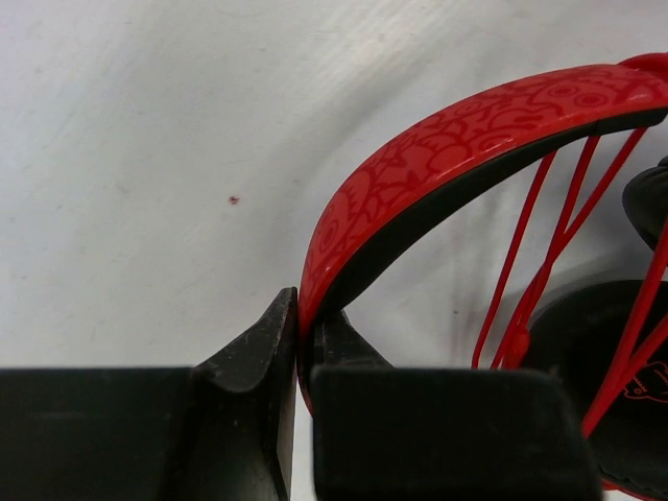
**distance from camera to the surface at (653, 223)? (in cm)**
~12.2 centimeters

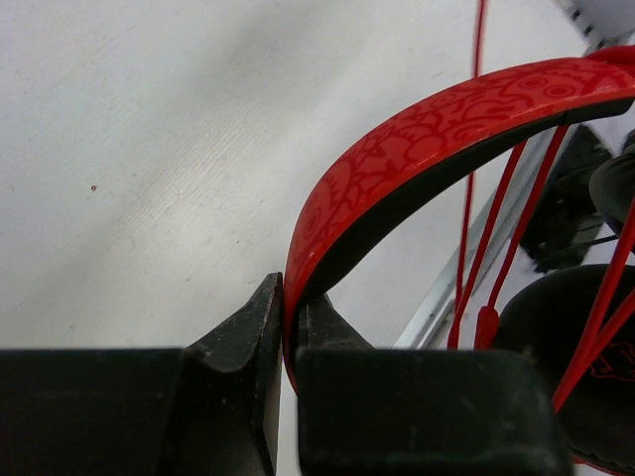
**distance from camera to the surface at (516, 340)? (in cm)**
~17.0 centimeters

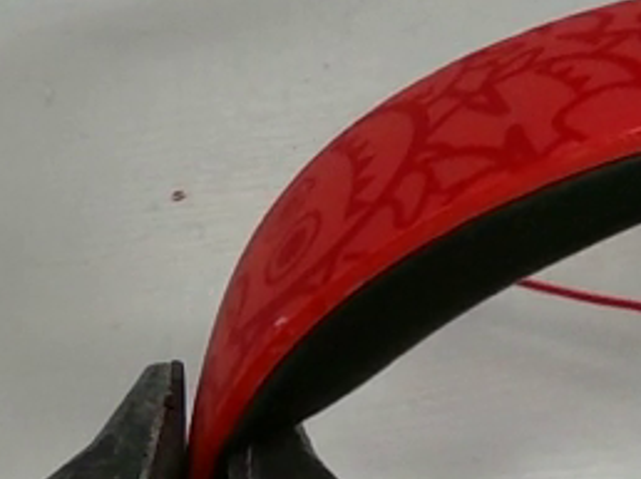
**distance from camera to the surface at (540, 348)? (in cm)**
~35.4 centimeters

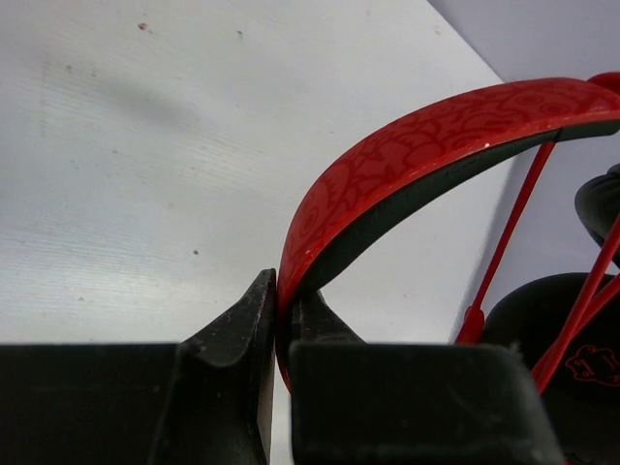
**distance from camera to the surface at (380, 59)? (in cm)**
~47.7 centimeters

